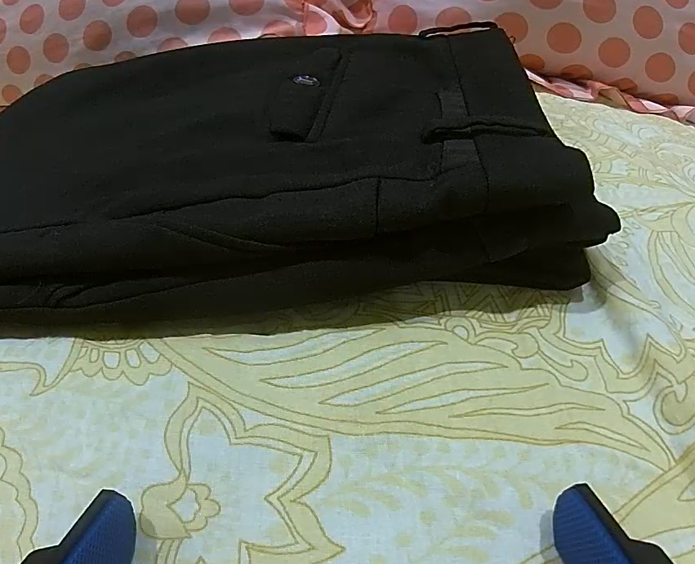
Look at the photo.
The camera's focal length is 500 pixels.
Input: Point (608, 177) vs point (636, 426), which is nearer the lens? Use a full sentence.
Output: Measured from the camera, the closer of point (608, 177) and point (636, 426) is point (636, 426).
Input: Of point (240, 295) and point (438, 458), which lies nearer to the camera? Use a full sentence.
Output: Between point (438, 458) and point (240, 295), the nearer to the camera turns out to be point (438, 458).
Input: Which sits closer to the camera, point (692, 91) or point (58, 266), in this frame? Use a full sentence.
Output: From the camera's viewpoint, the closer of point (692, 91) and point (58, 266) is point (58, 266).
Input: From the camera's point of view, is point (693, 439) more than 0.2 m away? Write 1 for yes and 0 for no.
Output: 0
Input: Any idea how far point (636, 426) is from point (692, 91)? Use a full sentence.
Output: The 3D distance between point (636, 426) and point (692, 91) comes to 0.369 m.
